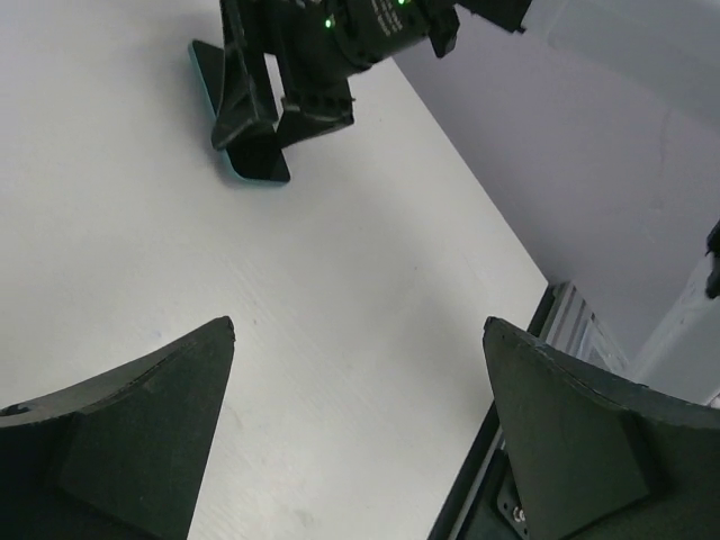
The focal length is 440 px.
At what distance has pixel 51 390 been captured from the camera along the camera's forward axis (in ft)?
0.904

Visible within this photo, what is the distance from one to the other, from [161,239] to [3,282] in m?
0.104

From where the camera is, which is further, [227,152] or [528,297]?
[528,297]

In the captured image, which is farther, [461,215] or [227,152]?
[461,215]

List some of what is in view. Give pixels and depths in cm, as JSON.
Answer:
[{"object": "rail", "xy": [574, 326], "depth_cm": 69.9}]

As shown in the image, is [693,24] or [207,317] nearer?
[693,24]

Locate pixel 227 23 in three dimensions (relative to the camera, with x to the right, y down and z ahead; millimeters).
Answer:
(-104, -196, 338)

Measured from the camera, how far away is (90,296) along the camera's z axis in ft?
0.999

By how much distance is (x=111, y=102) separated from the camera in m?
0.356

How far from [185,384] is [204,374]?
1.3cm

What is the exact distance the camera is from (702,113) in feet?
0.793

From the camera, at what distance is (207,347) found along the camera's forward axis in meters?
0.124

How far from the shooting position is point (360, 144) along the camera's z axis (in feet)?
1.723

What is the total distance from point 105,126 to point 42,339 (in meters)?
0.173

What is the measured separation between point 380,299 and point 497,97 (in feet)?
1.207

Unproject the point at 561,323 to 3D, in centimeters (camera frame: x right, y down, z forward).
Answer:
(31.0, 7.2, 68.2)

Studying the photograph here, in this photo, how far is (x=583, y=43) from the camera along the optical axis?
247 millimetres

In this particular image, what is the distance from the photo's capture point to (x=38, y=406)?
76 mm
